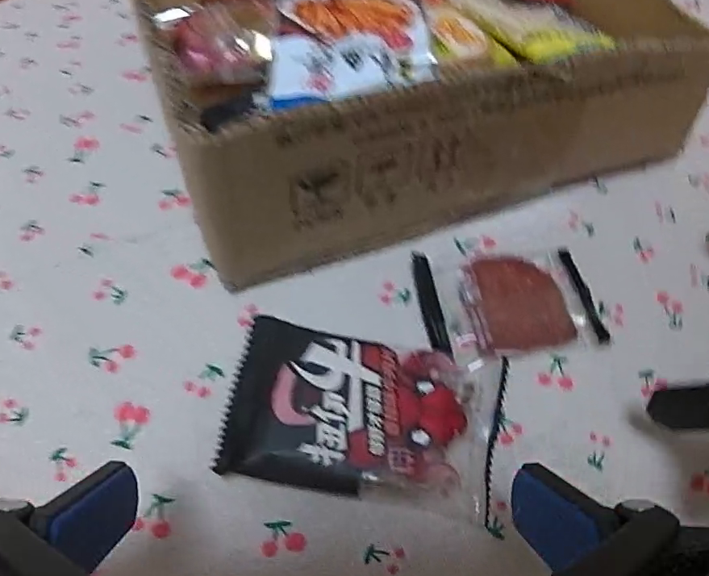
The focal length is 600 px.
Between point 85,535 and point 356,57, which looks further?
point 356,57

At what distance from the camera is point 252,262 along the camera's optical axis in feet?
0.703

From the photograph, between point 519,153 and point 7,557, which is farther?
point 519,153

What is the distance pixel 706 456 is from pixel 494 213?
13.6 cm

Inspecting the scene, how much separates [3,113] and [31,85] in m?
0.028

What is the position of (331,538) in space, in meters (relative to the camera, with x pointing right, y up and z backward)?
(-0.007, -0.077, -0.174)

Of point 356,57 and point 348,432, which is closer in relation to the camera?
point 348,432

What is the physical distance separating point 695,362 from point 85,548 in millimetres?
229

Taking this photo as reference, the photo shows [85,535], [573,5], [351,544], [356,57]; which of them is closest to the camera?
[85,535]

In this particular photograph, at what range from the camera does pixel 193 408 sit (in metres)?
0.197

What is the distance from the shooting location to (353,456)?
0.175 m

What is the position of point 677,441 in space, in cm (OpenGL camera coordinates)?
(12.3, -5.6, -19.8)

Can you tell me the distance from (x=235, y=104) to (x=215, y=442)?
0.141 meters

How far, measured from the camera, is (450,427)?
0.183 meters

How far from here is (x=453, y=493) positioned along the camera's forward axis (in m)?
0.185

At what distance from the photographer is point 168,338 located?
0.698 feet

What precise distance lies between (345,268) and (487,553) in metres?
0.119

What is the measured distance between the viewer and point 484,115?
0.203 m

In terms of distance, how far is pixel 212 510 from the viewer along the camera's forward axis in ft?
0.580

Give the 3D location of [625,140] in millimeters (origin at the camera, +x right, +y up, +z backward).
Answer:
(127, 70, -256)

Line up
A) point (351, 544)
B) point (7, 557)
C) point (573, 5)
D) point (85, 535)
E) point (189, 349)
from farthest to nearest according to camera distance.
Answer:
point (573, 5), point (189, 349), point (351, 544), point (85, 535), point (7, 557)

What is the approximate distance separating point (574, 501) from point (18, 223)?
9.79 inches

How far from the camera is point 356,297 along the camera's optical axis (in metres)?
0.228
